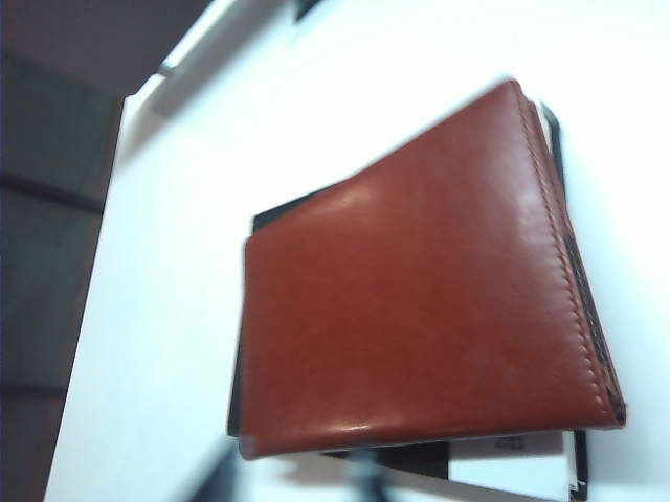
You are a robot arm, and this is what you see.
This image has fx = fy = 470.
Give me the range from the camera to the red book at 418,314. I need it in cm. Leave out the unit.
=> 22.1
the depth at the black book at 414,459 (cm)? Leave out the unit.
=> 23.1
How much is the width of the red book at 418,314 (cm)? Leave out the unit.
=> 14.5
